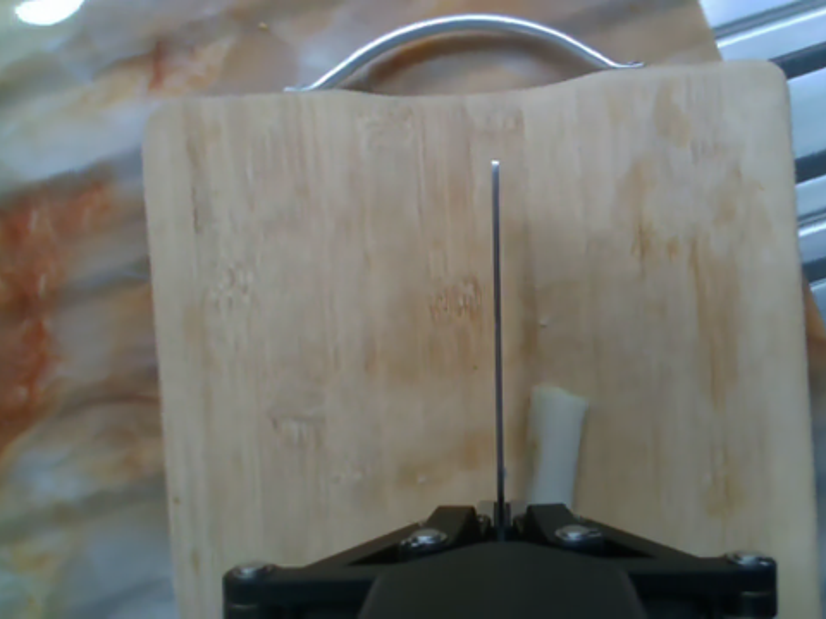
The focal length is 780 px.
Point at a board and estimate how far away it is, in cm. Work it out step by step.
Position in the image: (317, 191)
Edge pixels: (160, 380), (802, 338)
Size in pixels = √((802 − 160)² + (380 − 338)²) = 643 px
Actual size ≈ 23.4 cm
Distance = focal length × actual size / size in pixels = 780 × 23.4 / 643 = 28.4 cm
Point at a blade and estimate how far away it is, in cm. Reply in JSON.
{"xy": [498, 298], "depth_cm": 28.3}
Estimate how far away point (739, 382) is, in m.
0.287
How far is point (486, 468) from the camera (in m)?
0.285
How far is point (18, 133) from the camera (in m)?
0.295
